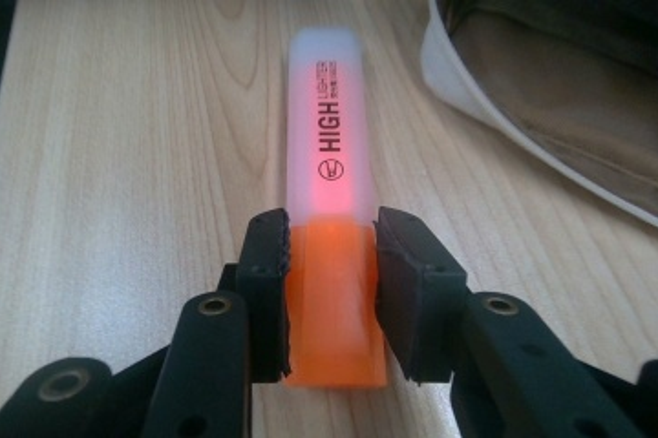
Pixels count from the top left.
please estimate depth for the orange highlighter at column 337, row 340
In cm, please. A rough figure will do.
About 7 centimeters from the camera.

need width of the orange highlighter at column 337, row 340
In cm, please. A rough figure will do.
I'd put it at 2 centimeters.

